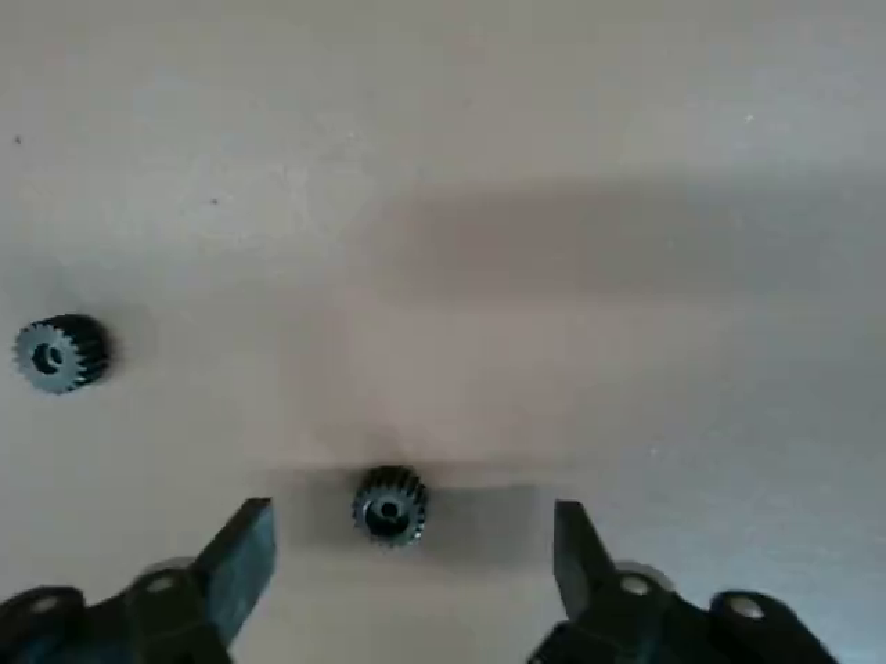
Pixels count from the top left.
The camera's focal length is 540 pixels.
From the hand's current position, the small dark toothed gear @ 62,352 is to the left.
